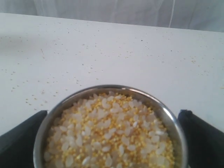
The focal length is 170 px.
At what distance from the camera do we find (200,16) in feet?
1.454

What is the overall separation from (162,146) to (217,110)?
0.483ft

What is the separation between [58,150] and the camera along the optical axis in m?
0.076

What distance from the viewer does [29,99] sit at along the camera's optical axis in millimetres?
199

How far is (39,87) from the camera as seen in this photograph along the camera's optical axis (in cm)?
21.7

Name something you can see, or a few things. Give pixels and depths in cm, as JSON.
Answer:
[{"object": "small steel cup", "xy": [170, 117], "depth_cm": 9.0}]

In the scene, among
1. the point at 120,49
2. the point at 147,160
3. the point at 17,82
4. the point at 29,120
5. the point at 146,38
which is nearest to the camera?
the point at 147,160

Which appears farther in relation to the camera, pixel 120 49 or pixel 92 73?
pixel 120 49

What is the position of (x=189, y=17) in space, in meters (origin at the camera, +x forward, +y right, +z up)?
(0.449, 0.201, 0.153)

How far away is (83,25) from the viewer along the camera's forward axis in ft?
1.297

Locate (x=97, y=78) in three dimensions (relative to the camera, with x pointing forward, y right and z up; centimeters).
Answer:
(23.5, -2.0, -0.3)

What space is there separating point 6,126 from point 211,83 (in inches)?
9.85

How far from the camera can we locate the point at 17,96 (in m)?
0.203

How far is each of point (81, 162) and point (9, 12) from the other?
599mm

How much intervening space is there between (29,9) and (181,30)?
43.2 cm

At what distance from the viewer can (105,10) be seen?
1.583 ft

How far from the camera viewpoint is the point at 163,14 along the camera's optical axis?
0.456 meters

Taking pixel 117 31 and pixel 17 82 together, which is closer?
pixel 17 82
